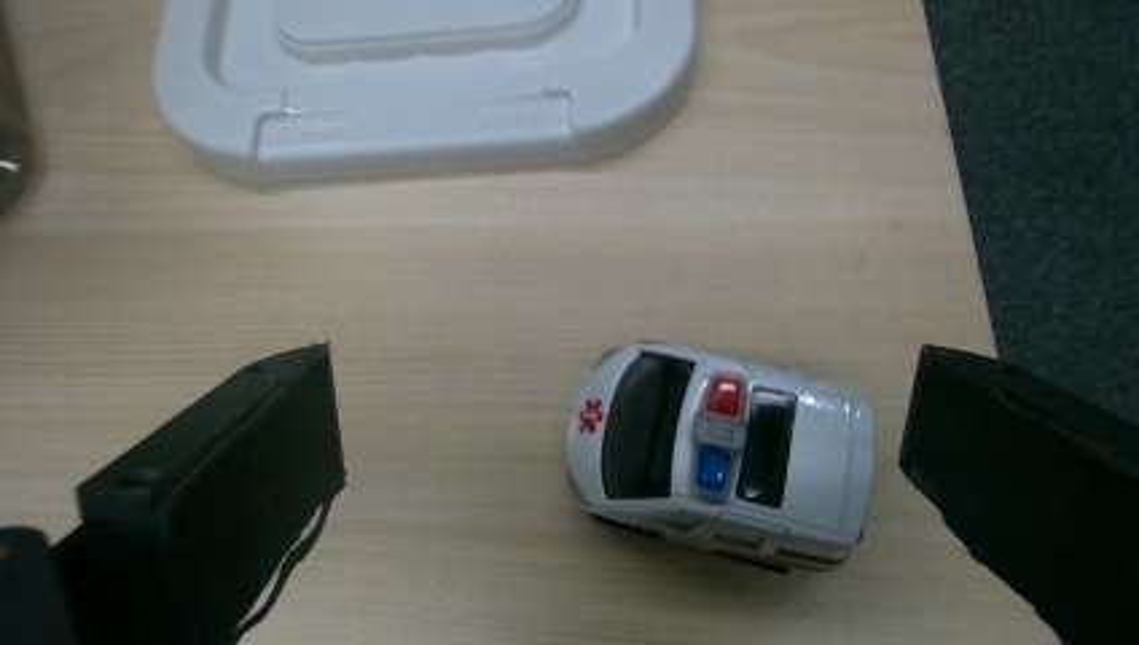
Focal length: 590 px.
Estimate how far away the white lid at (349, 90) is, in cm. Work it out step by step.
Physical size ≈ 16.0 cm
Edge pixels: (157, 90), (686, 90)
Size in pixels = 686 − 157 = 529 px
Depth = focal length × physical size / size in pixels = 590 × 16.0 / 529 = 17.8 cm
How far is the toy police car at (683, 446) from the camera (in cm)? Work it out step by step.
Physical size ≈ 5.7 cm
Edge pixels: (574, 419), (868, 492)
Size in pixels = √((868 − 574)² + (492 − 419)²) = 303 px
Depth = focal length × physical size / size in pixels = 590 × 5.7 / 303 = 11.1 cm
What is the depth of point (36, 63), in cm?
19.8
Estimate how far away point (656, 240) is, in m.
0.162
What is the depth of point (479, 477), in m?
0.146
